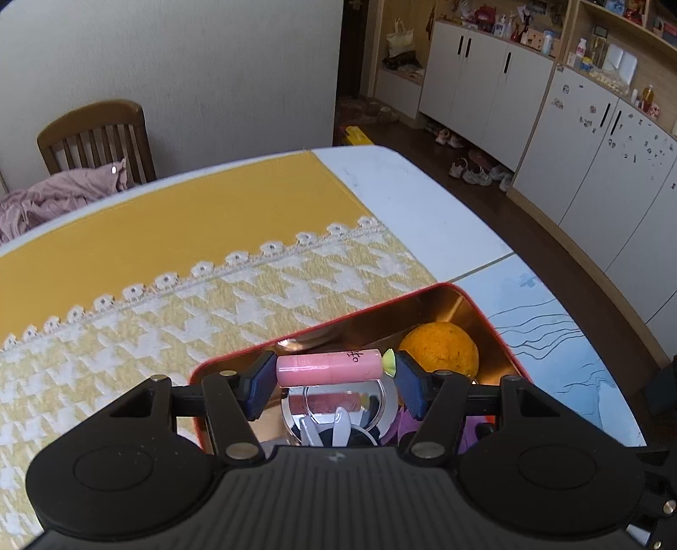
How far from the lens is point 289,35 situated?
2.654 feet

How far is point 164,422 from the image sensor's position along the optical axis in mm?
67

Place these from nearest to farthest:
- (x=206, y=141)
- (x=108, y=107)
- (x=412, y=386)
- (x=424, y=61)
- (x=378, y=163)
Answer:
(x=412, y=386), (x=378, y=163), (x=108, y=107), (x=206, y=141), (x=424, y=61)

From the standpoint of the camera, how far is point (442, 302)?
0.699 feet

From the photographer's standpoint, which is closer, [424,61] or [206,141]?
[206,141]

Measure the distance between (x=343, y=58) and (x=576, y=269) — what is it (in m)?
2.50

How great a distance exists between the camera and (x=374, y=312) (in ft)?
0.64

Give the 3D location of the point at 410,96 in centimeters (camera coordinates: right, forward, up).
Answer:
(61.9, 224.6, 153.1)

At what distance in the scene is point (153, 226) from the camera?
310 mm

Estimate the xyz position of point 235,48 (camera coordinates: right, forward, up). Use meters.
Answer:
(-0.316, 0.766, 0.740)

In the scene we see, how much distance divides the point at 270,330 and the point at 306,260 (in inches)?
3.15

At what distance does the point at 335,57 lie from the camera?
3.099ft

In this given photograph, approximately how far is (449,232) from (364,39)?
288.7 cm

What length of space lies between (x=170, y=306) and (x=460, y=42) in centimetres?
231.6

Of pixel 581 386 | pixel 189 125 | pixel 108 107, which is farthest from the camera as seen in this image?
pixel 189 125

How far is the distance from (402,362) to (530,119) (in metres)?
1.96

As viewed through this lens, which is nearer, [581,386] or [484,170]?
[581,386]

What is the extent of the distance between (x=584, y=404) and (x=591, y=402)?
12 millimetres

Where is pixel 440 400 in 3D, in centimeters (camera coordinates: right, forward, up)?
(3.0, 8.4, -3.4)

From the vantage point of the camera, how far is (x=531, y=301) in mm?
288

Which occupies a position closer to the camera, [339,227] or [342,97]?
[339,227]

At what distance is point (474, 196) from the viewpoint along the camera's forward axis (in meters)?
1.76

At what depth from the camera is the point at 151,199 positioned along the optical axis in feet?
1.11
